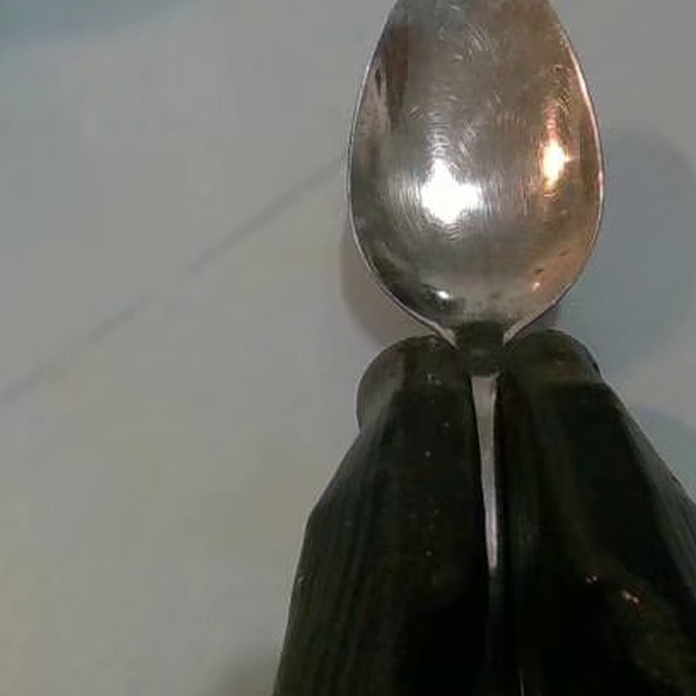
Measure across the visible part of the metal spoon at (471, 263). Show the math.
Physical span ≈ 3.4 cm
Opposite edges: (366, 259), (580, 269)
Span in pixels = √((580 - 366)² + (269 - 259)²) = 214 px
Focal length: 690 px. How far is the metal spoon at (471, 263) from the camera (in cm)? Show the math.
Depth = focal length · physical span / span in pixels = 690 · 3.4 / 214 = 11.0 cm
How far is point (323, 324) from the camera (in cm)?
12.6
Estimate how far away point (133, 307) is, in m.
0.133
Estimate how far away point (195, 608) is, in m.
0.102
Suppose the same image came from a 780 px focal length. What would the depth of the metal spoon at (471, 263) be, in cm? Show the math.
Depth = focal length · physical span / span in pixels = 780 · 3.4 / 214 = 12.4 cm
